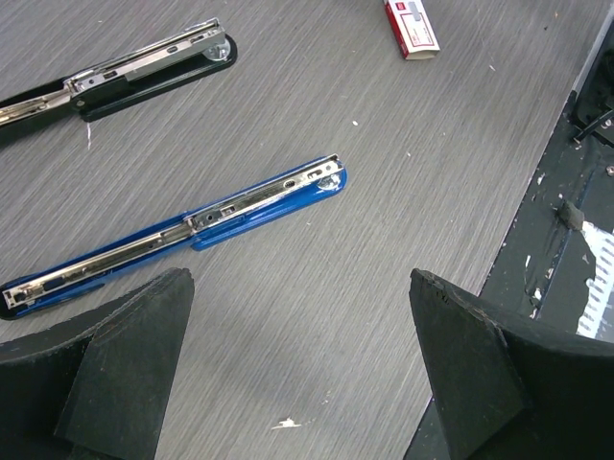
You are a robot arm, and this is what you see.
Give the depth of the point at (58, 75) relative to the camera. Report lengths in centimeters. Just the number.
32.3

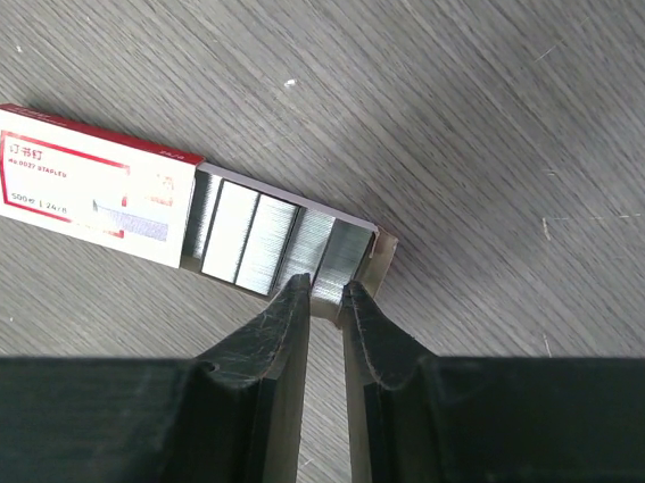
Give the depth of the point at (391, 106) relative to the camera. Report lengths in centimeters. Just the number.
13.7

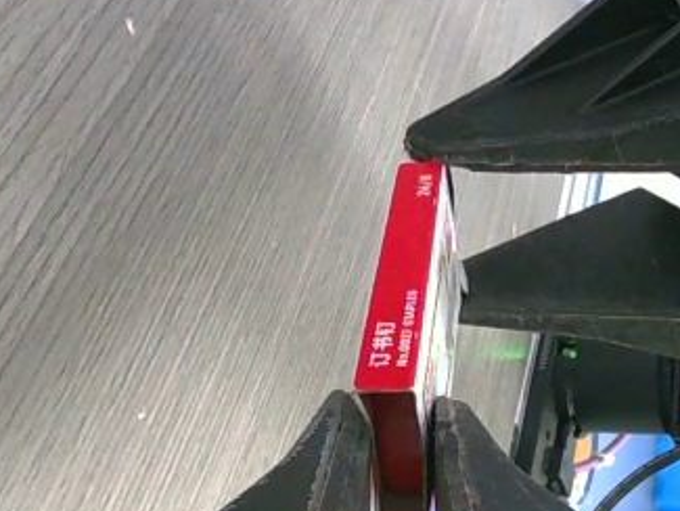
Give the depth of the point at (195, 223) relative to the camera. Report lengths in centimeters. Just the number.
21.7

